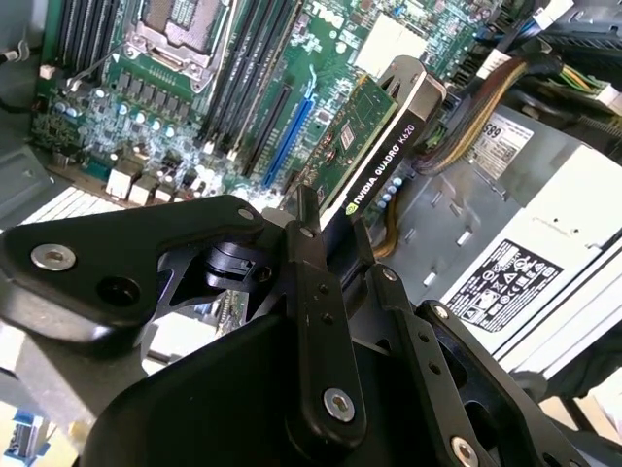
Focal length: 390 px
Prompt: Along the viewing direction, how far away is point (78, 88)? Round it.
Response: 13 inches.

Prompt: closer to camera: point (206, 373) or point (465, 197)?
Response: Point (206, 373).

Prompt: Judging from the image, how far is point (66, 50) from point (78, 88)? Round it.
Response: 1 inch.

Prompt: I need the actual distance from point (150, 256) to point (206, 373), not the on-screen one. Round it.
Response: 1 inch.

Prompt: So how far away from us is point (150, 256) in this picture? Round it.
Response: 3 inches.

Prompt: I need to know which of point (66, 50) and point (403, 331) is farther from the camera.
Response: Point (66, 50).

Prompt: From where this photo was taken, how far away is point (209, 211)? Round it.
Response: 4 inches.

